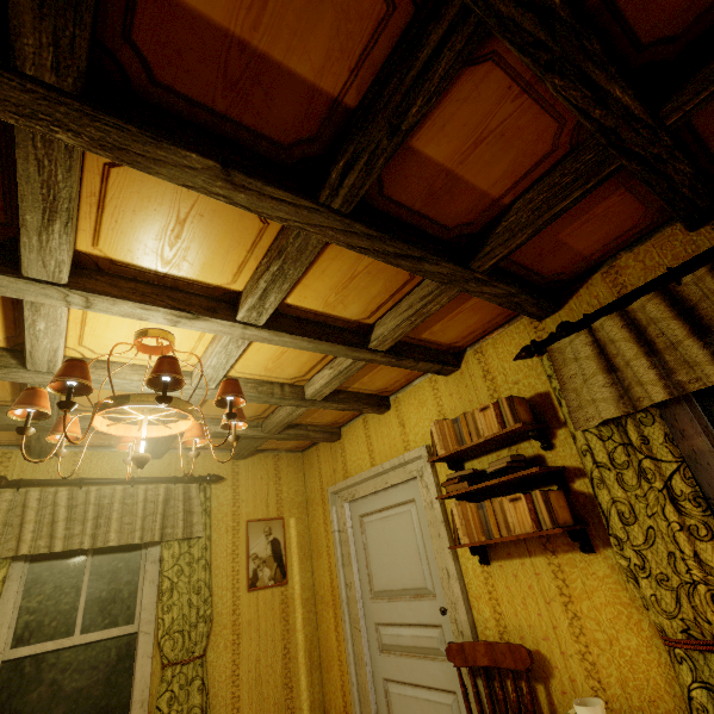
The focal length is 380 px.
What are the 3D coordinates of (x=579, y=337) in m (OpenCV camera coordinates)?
(1.19, -0.10, 2.05)

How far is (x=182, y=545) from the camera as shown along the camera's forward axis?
3491mm

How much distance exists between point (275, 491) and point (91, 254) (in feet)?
11.1

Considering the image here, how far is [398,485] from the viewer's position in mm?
3366

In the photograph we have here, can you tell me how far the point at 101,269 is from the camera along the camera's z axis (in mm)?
1665

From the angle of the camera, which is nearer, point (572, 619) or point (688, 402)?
point (688, 402)

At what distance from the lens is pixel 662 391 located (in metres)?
1.71

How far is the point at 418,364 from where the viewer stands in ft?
9.03

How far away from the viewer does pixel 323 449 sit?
4360 mm

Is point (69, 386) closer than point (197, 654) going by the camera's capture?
Yes

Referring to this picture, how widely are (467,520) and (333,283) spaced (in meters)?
1.68

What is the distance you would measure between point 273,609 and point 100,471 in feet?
6.90

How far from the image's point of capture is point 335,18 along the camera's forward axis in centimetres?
101

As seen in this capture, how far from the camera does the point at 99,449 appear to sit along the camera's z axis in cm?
355

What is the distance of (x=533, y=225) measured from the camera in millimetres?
1686

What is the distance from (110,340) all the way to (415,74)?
2013 mm

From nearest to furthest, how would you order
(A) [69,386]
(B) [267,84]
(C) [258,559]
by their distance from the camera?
(B) [267,84], (A) [69,386], (C) [258,559]

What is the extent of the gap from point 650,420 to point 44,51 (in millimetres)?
2514

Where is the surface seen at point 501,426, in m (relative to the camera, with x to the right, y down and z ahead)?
(0.87, 0.41, 2.32)

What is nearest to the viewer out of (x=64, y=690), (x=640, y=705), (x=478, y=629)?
(x=640, y=705)

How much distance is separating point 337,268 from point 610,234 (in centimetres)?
145

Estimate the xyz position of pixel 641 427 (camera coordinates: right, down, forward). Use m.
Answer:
(1.33, 0.33, 1.80)

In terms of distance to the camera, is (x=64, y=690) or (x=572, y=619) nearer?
(x=572, y=619)
